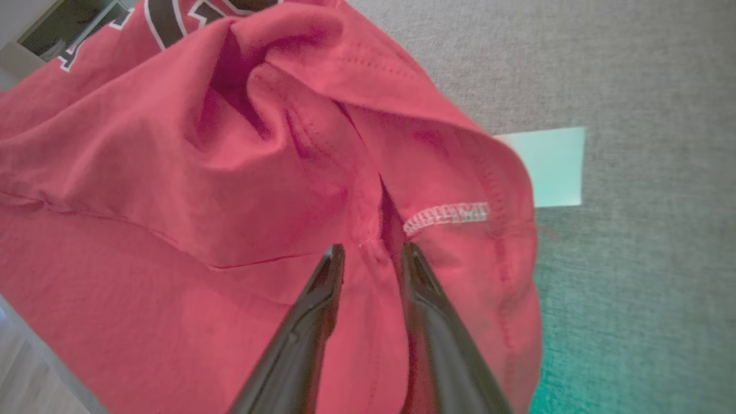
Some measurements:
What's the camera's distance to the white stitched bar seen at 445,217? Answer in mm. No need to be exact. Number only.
102
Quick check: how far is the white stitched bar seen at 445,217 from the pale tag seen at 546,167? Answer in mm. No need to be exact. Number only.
47
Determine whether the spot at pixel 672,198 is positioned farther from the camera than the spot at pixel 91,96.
no
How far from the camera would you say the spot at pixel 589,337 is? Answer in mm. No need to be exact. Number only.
88
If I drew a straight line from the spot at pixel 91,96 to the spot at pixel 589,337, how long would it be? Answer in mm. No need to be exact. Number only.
238
